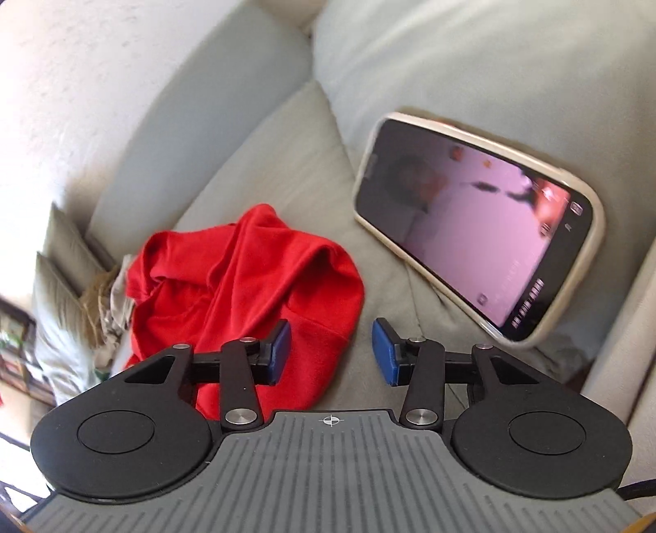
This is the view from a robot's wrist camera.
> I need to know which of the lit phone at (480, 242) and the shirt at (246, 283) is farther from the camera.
It would be the shirt.
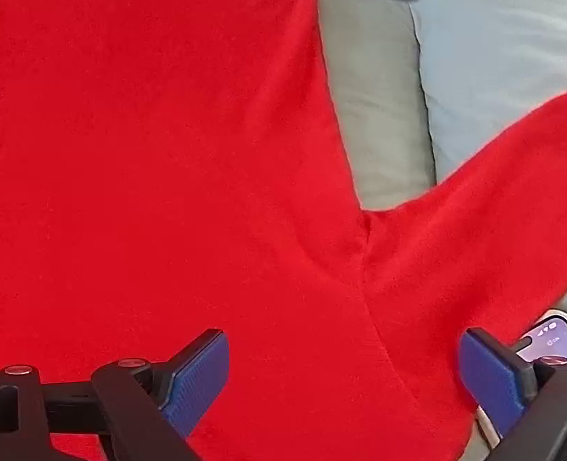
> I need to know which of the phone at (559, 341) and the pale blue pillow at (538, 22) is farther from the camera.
It would be the pale blue pillow.
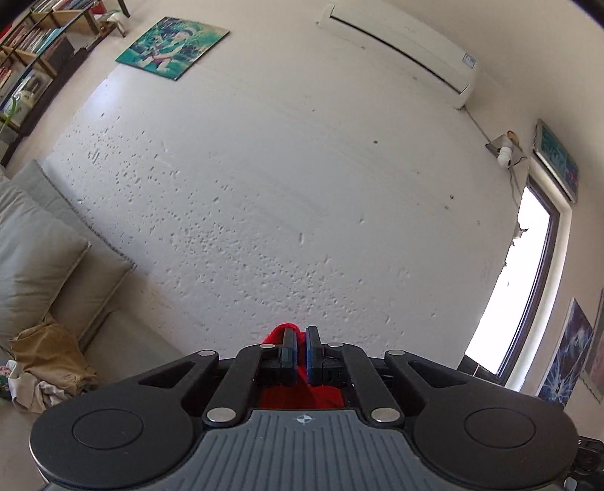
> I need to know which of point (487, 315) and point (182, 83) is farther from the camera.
It would be point (487, 315).
